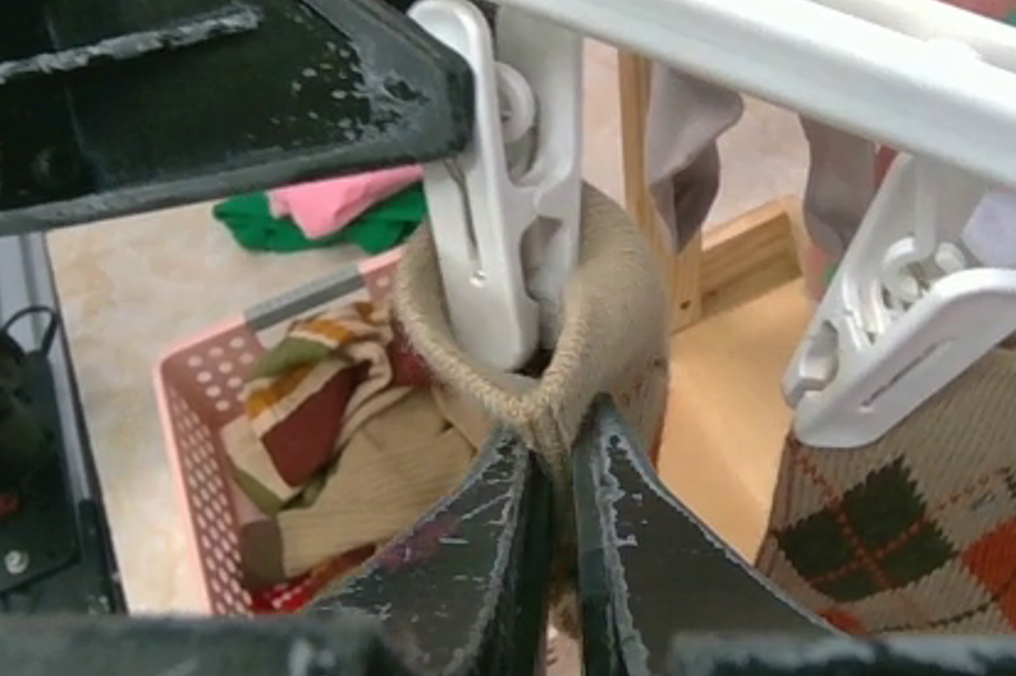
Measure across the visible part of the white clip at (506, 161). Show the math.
Physical size ≈ 4.6 cm
Edges: (496, 35), (523, 365)
Apparent size = √((523 − 496)² + (365 − 35)²) = 331 px
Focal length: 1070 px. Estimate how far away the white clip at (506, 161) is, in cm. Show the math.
Distance from the camera = focal length × physical size ÷ apparent size = 1070 × 4.6 ÷ 331 = 14.9 cm
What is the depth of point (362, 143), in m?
0.144
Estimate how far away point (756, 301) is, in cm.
75.1
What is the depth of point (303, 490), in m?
0.653
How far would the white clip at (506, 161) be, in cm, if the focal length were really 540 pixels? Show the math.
Distance from the camera = focal length × physical size ÷ apparent size = 540 × 4.6 ÷ 331 = 7.5 cm
